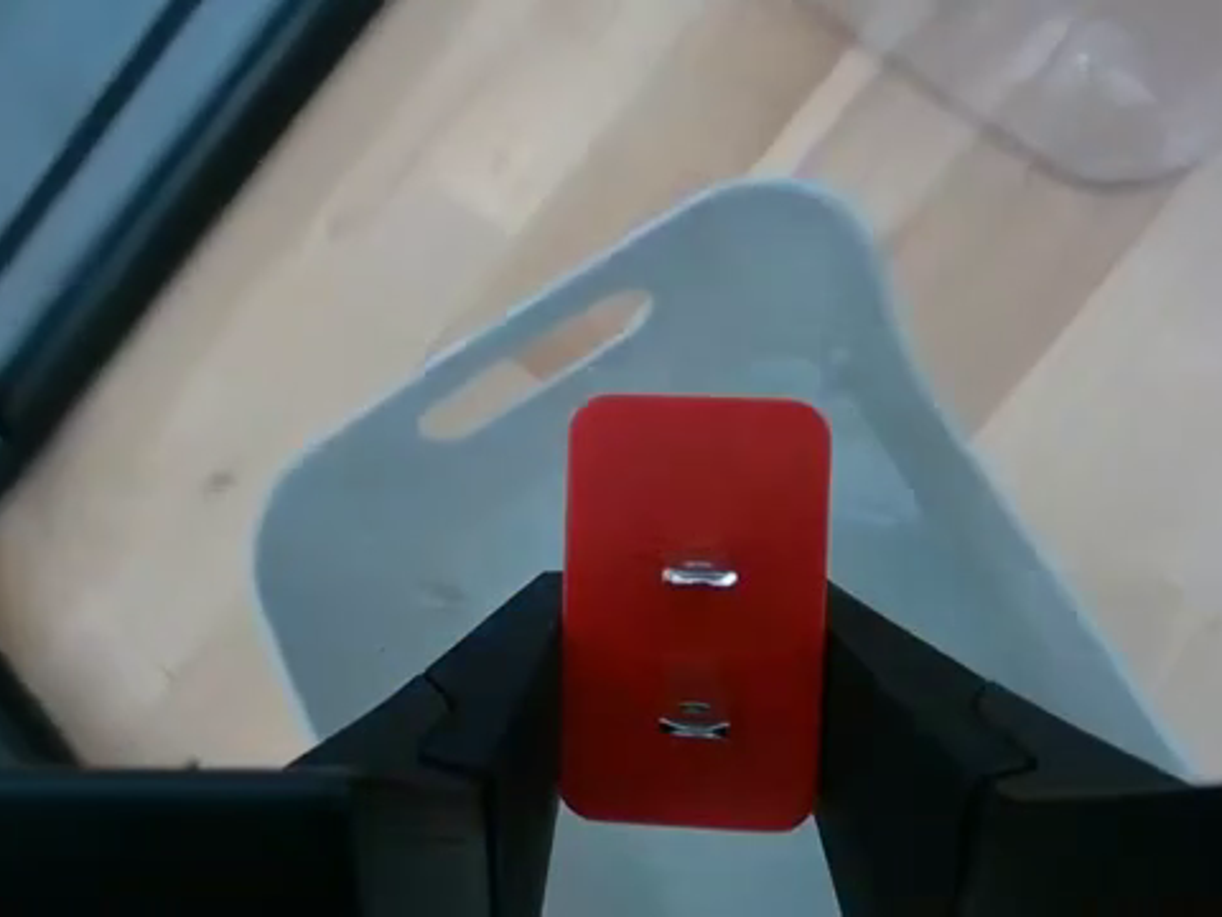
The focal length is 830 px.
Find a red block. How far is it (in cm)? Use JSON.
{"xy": [696, 607], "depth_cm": 8.6}
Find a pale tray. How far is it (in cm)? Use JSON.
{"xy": [385, 533], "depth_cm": 24.4}
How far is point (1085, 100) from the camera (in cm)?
21.7
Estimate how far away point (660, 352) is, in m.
0.236
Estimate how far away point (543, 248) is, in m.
0.252
